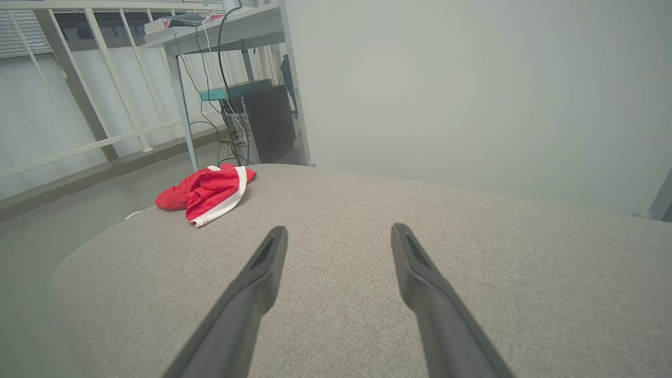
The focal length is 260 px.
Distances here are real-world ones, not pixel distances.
Measure the straight-line distance from the spot at (x=599, y=120) to the spot at (x=369, y=153). Roughly is fine. -> 566 millimeters.
Who's farther from the camera here, the spot at (x=599, y=120) or the spot at (x=276, y=258)? -> The spot at (x=599, y=120).
Distance from the spot at (x=174, y=297) to the spot at (x=82, y=363)? Roughly is fine. -> 108 millimeters.
So how far away from us is the spot at (x=174, y=297) in this picture? Roughly is fine. -> 302 millimeters.
